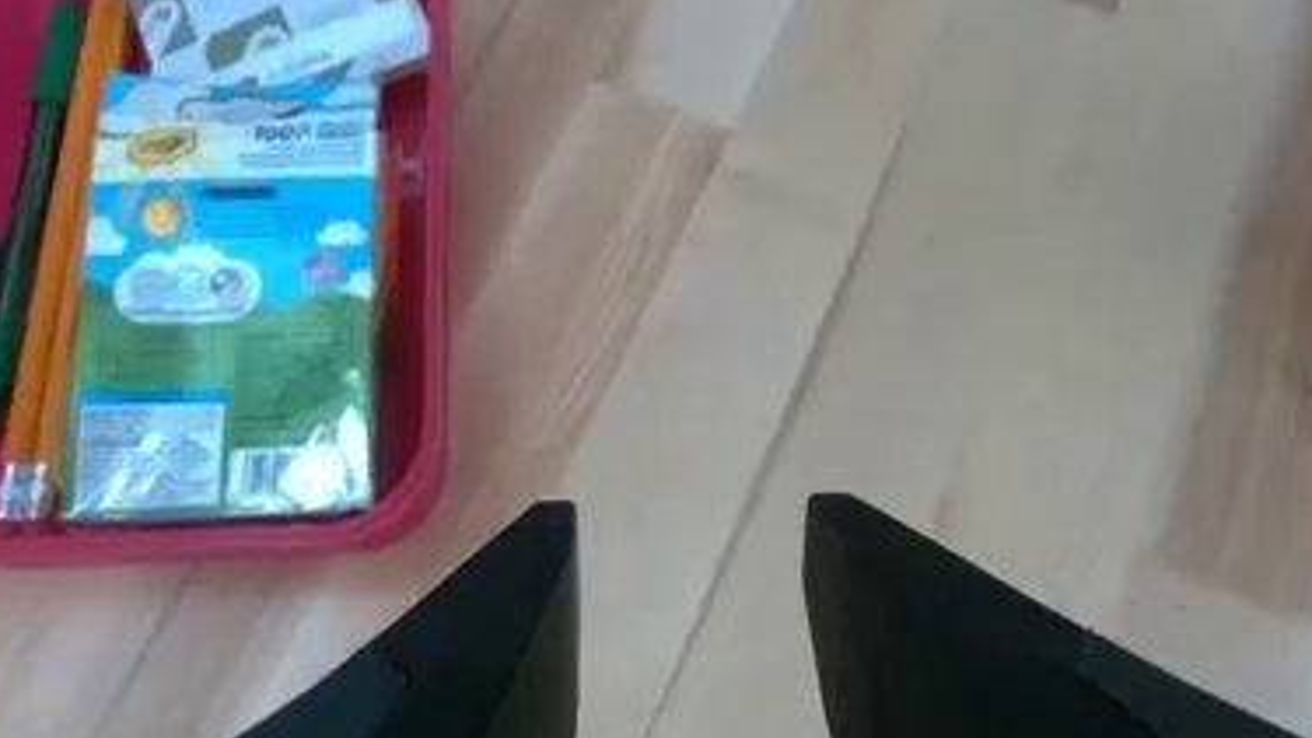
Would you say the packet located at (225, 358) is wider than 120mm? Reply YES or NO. NO
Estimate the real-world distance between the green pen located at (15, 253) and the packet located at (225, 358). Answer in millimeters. About 86mm apart.
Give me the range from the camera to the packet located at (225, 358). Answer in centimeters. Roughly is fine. 27cm or so.
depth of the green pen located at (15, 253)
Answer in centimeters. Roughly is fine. Maybe 31cm.
